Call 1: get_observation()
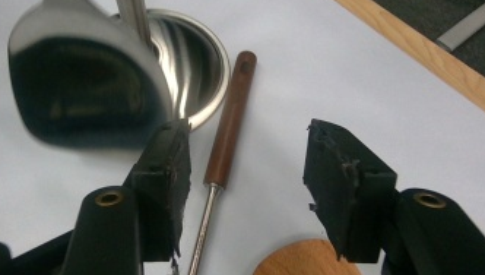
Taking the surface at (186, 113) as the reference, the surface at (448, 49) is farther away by 94 cm.
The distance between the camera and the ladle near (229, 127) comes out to 24 cm.
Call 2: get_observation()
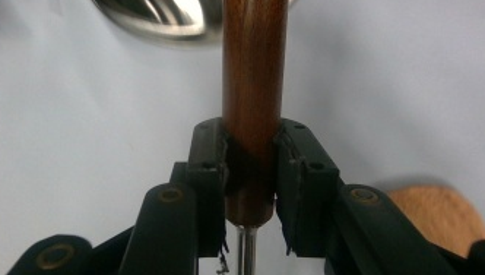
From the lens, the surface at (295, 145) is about 9 cm away.
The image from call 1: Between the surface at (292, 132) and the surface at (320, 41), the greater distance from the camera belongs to the surface at (320, 41).
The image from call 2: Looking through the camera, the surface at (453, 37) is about 18 cm away.
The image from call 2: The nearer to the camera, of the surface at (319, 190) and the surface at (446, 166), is the surface at (319, 190).
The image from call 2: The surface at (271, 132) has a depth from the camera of 9 cm.
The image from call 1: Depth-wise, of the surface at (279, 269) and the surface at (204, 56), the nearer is the surface at (279, 269).
